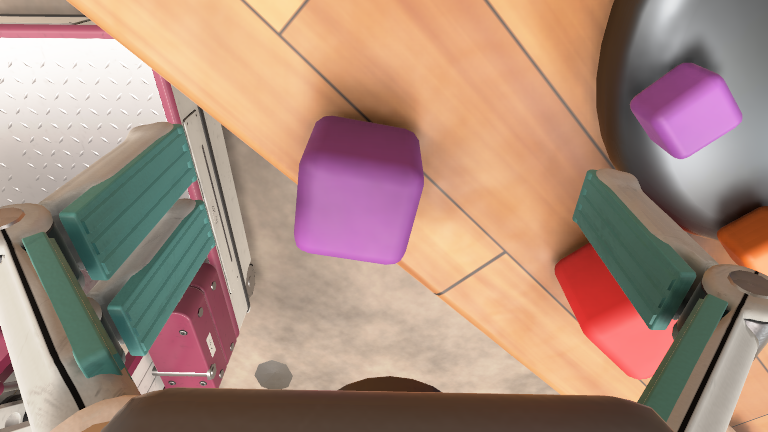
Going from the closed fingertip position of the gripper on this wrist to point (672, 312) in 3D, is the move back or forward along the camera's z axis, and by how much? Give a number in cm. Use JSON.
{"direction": "back", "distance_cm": 3.9}

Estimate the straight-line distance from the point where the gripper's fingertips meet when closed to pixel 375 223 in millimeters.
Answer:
37

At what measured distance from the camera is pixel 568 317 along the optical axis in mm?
268

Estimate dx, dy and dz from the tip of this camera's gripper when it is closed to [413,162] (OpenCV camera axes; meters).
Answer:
(0.010, -0.013, 0.032)

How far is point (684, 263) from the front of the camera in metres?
0.090

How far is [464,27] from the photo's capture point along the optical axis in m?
0.172

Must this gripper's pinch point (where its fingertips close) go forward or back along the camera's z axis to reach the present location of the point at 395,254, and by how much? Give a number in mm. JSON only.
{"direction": "forward", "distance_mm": 45}

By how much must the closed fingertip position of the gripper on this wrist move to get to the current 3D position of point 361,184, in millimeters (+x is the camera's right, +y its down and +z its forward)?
(-10, -4, 25)

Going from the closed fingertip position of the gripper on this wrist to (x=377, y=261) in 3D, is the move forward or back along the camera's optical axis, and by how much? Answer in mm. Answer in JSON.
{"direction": "forward", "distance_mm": 47}

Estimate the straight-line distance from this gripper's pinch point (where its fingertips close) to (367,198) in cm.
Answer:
3.0

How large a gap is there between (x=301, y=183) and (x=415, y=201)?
45 mm

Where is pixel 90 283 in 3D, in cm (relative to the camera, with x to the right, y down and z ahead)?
(-70.7, 16.3, 100.0)

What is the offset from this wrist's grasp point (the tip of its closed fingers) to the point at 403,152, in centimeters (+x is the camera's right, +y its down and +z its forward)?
(0.6, -1.8, 3.6)

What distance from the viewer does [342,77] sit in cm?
18.5

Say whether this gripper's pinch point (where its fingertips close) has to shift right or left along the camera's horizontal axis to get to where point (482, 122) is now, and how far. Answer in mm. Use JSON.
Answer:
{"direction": "right", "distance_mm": 45}

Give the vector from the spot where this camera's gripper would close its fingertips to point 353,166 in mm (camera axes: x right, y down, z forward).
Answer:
(-13, -11, 24)

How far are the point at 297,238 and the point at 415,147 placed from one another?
0.208 feet

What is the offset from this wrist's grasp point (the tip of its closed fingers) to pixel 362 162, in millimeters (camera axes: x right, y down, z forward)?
(-10, -12, 25)

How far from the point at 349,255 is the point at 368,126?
0.189 ft

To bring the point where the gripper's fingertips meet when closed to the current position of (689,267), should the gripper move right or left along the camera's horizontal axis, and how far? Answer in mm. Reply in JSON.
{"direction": "right", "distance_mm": 64}
